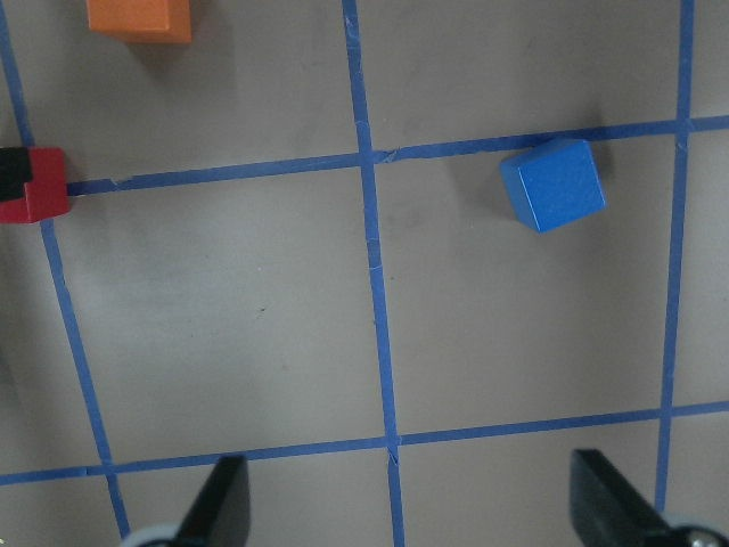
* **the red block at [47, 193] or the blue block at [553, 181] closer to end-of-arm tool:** the blue block
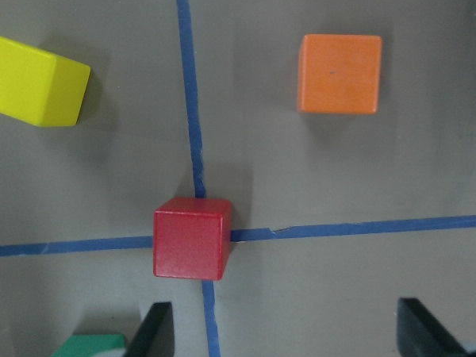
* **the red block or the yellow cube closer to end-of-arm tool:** the red block
